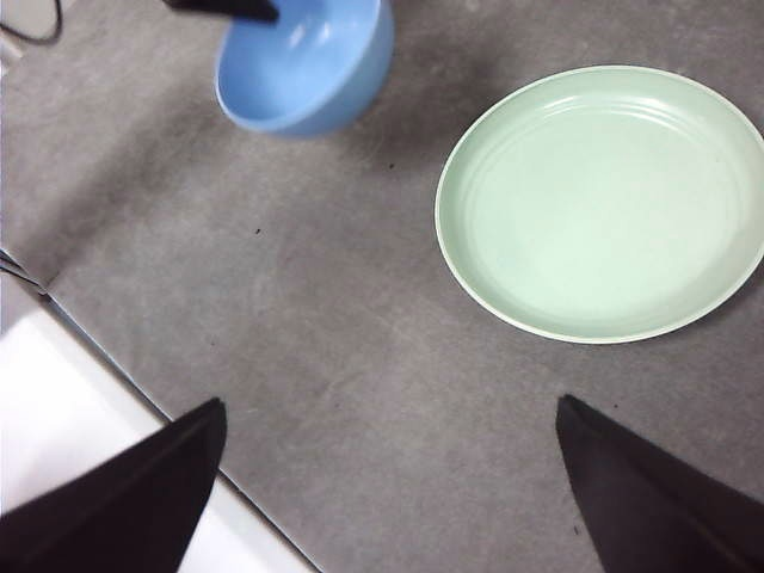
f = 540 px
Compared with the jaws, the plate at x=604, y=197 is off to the right.
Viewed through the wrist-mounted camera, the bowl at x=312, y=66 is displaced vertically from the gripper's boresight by eight centimetres up.
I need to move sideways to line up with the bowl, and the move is six centimetres to the left.
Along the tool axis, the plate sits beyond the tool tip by twenty-five centimetres.
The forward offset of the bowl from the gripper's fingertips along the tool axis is thirty-five centimetres.
